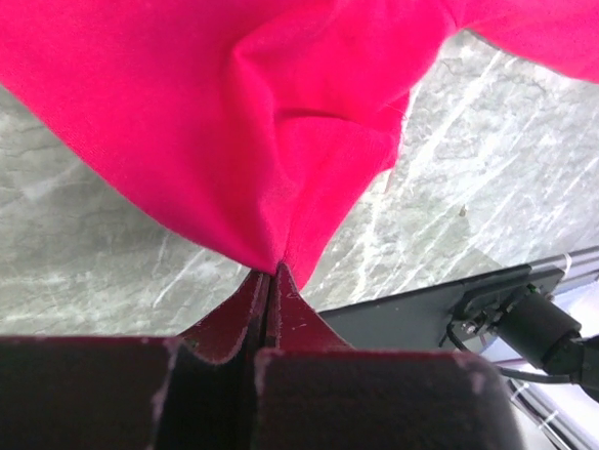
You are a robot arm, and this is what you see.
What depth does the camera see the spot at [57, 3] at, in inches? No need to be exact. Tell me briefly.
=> The spot at [57, 3] has a depth from the camera of 4 inches.
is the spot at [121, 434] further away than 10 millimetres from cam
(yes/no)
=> yes
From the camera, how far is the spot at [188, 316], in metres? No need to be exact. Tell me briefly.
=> The spot at [188, 316] appears at a camera distance of 0.20 metres.
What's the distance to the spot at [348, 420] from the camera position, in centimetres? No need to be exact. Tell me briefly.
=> The spot at [348, 420] has a depth from the camera of 3 centimetres.
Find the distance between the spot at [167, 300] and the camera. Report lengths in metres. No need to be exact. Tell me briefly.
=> Measured from the camera, the spot at [167, 300] is 0.19 metres away.
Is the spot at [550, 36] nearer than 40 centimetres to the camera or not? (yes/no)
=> yes
